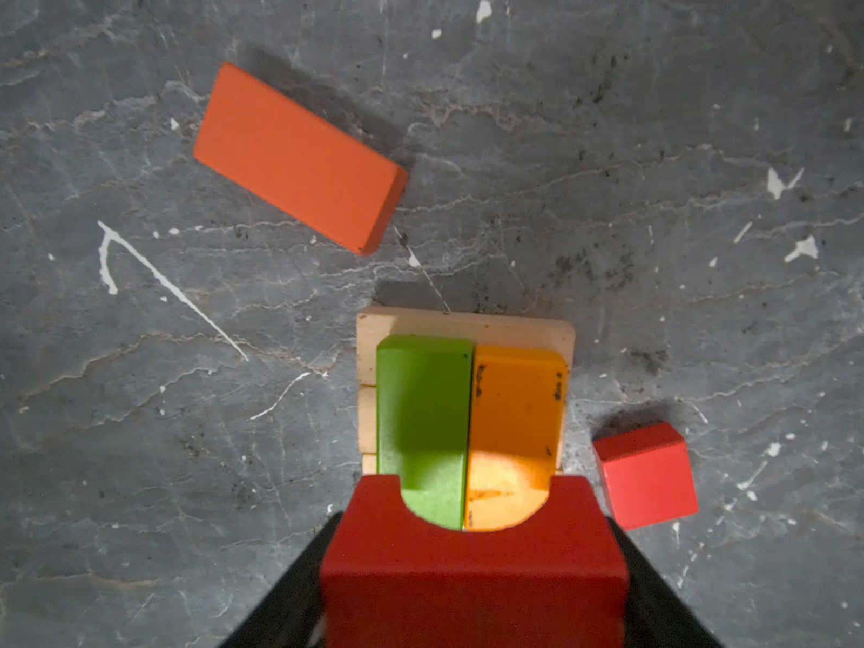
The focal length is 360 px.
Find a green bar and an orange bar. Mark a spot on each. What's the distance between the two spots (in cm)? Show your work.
Green bar: at (424, 368), depth ≈ 11.1 cm
Orange bar: at (269, 144), depth ≈ 11.4 cm
Offset across the image ≈ 8.1 cm
Depth offset = 11.4 − 11.1 = 0.3 cm
Total distance = √(offset across the image² + depth offset²) = √(8.1² + 0.3²) = 8.1 cm
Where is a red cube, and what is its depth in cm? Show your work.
Location: (644, 457)
Edge pixels: (604, 487), (689, 465)
Span in pixels = √((689 − 604)² + (487 − 465)²) = 88 px
Real span ≈ 3.1 cm
Distance = focal length × real span ÷ span in pixels = 360 × 3.1 ÷ 88 = 12.7 cm
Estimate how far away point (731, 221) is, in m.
0.13
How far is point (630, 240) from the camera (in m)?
0.13
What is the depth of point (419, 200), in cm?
12.9
